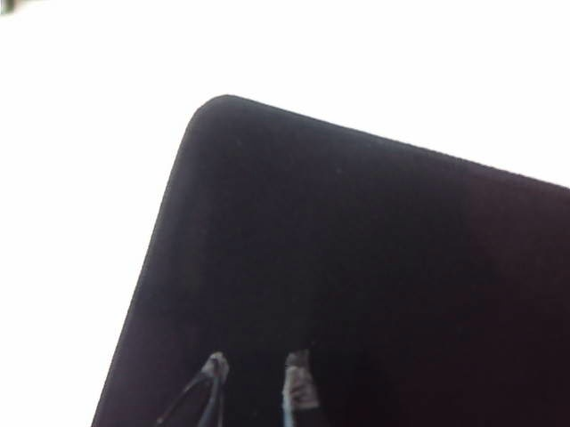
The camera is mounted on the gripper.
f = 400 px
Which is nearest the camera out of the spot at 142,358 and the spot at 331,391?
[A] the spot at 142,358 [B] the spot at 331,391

B

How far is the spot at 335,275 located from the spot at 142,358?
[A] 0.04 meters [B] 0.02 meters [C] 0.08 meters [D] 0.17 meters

C

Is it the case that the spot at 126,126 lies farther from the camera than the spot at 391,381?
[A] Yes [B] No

A

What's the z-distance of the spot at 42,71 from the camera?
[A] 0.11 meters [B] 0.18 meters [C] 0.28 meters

B

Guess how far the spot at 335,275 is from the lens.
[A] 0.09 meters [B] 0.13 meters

B

